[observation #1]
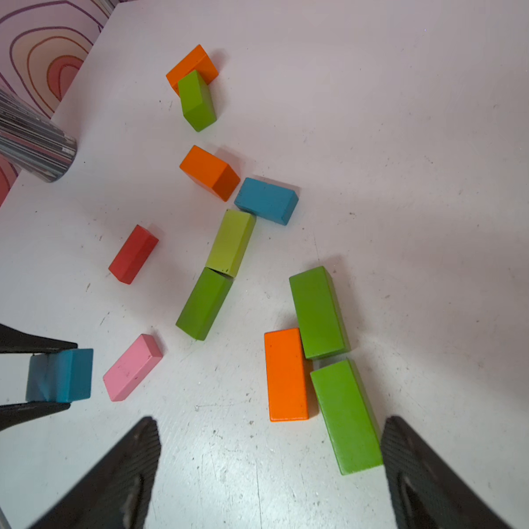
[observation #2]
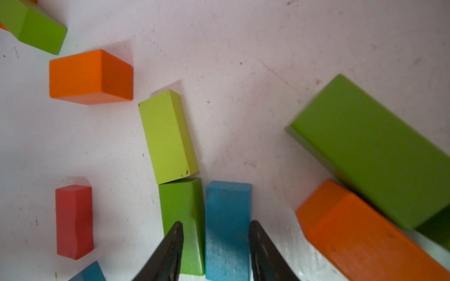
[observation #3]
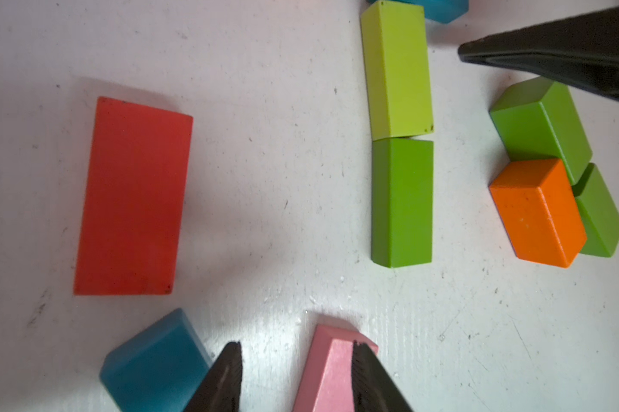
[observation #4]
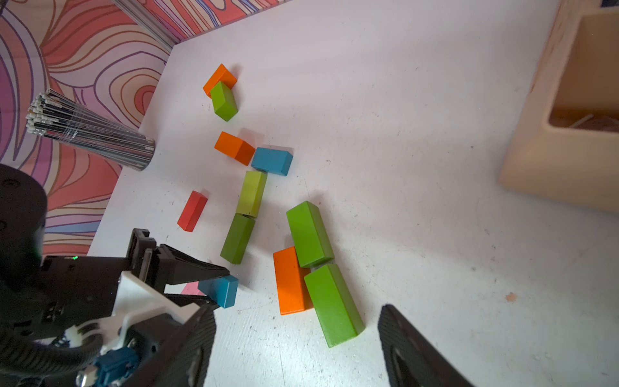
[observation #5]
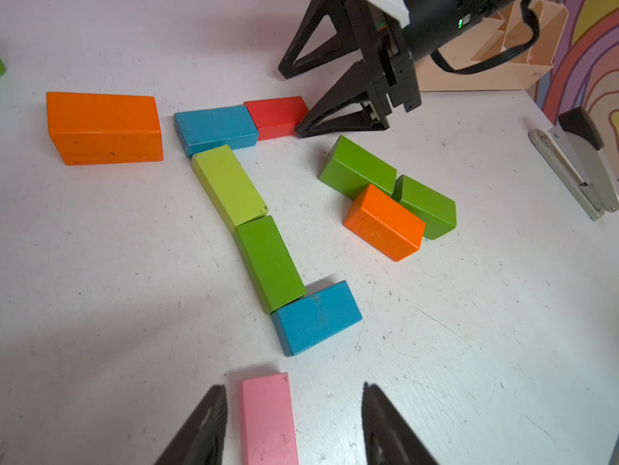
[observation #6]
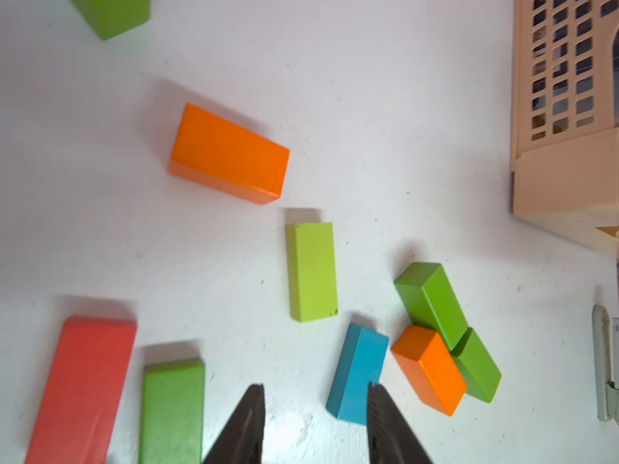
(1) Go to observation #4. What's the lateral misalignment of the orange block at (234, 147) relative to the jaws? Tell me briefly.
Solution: I'd say 10.2 cm to the left.
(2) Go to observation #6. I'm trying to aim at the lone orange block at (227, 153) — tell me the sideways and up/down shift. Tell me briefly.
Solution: 4.5 cm to the left and 5.1 cm up, then it's aligned.
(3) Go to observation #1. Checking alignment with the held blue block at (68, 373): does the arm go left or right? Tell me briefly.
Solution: Left, judging by the image.
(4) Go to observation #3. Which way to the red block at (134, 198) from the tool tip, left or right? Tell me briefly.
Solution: Pretty sure it's left.
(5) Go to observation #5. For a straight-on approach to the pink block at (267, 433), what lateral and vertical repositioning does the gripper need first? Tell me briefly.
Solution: Translate 1.4 cm to the left and 6.9 cm down.
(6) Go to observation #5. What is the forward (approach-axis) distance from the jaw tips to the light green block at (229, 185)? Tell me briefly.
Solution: 13.6 cm forward.
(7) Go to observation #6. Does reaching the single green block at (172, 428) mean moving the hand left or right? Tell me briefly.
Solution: The single green block at (172, 428)? left.
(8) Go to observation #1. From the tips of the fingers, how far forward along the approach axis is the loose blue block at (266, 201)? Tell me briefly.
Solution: Something like 22.1 cm.
